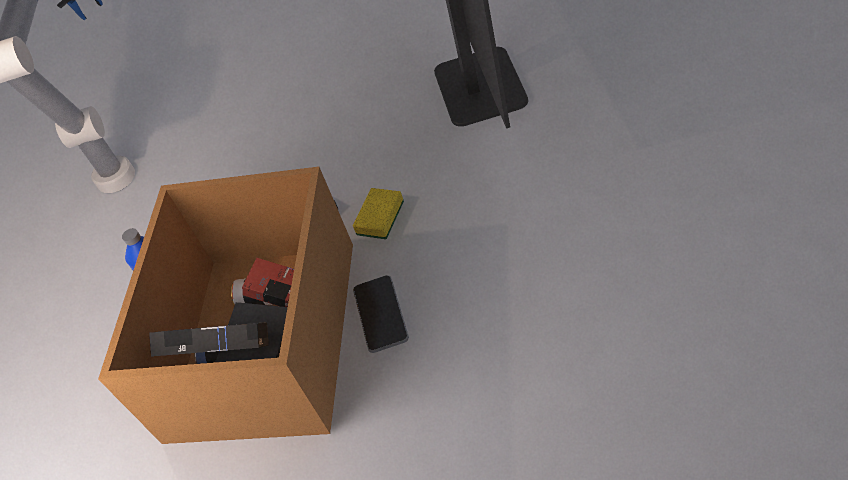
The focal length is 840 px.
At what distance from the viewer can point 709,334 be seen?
53.37 inches

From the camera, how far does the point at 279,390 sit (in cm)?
127.7

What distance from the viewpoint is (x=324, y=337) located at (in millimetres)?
1405

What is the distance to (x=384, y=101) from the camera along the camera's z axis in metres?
1.891

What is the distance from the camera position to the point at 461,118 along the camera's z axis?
5.865 ft

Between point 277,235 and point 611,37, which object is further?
point 611,37

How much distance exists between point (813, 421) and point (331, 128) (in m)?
1.127

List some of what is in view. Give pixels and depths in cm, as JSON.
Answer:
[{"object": "monitor", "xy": [470, 84], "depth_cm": 181.0}, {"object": "sponge", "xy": [378, 213], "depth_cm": 163.5}]

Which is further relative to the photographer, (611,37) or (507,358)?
(611,37)

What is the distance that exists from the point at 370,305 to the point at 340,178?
352 mm

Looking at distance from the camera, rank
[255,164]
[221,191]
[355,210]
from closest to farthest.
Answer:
[221,191] < [355,210] < [255,164]

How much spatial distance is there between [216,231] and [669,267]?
83.3 cm

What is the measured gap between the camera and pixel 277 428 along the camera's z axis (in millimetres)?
1376

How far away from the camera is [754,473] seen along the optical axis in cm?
120.1

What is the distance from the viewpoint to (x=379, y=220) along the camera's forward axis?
5.323 feet

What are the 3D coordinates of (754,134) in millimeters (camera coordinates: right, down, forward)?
(629, -201, 1604)

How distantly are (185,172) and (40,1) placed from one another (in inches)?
41.12

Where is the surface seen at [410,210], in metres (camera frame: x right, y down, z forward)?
(-0.027, -0.058, 1.663)
